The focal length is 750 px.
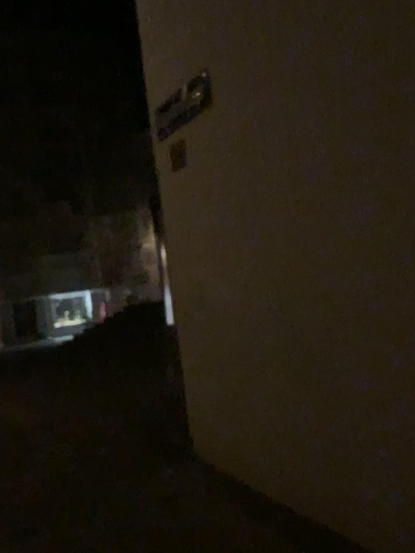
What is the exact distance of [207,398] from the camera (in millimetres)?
4799

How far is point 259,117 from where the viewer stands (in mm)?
3713

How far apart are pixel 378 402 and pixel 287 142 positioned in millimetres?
1251

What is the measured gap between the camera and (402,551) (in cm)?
304

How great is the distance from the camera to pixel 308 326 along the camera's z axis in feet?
11.6

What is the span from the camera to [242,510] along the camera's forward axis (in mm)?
4354

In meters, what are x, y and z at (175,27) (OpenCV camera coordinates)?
(-0.19, -1.52, 4.57)

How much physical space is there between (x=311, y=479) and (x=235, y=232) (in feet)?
4.47

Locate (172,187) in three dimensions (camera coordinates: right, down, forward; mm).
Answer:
(-227, -581, 4878)

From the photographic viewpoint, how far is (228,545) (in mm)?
3889

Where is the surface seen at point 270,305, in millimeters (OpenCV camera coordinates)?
(318, 147, 3841)

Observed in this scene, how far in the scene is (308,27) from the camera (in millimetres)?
3215

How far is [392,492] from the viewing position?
10.1 ft

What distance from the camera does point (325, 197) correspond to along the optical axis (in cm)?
327
